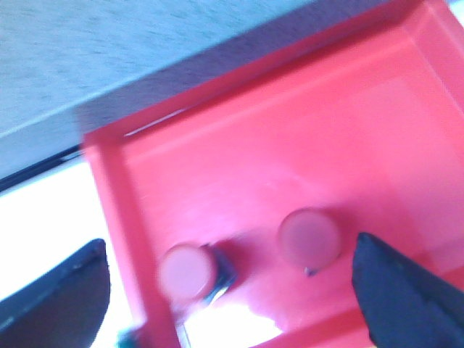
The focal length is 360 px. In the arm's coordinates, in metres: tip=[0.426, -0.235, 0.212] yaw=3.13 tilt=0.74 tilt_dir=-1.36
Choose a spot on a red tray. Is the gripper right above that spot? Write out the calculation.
Red tray: pixel (349, 132)
Spot straight below the gripper: (284, 284)
Gap right in the image ≈ 0.065 m
Gap up in the image ≈ 0.124 m
Image right, in the arm's axes = (cos(yaw), sin(yaw)) = (cos(3.13), sin(3.13)) = (-1.000, 0.012)
Image up, in the arm's axes = (-sin(yaw), cos(yaw)) = (-0.012, -1.000)
Move = gap right × image right + gap up × image up = 0.065 × (-1.000, 0.012) + 0.124 × (-0.012, -1.000) = (-0.066, -0.123) m
New position = tip + move = (0.426, -0.235) + (-0.066, -0.123) = (0.360, -0.358) m
Length of the move = √((-0.066)² + (-0.123)²) = 0.140 m
Lined up (within 0.02 m)? 0.140 ≥ 0.02, so no
